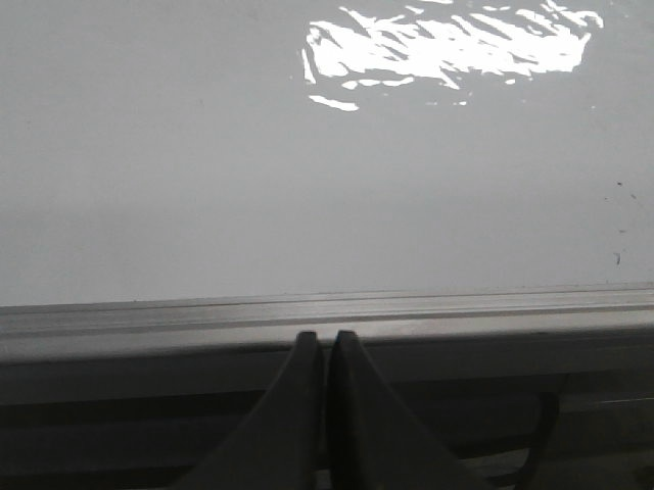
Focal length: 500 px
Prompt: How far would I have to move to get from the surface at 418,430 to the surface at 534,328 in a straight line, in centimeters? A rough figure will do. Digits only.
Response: 9

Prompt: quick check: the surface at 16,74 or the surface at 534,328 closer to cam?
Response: surface at 534,328

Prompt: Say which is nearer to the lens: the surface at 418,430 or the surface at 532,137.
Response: surface at 418,430

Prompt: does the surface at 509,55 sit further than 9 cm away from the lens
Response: yep

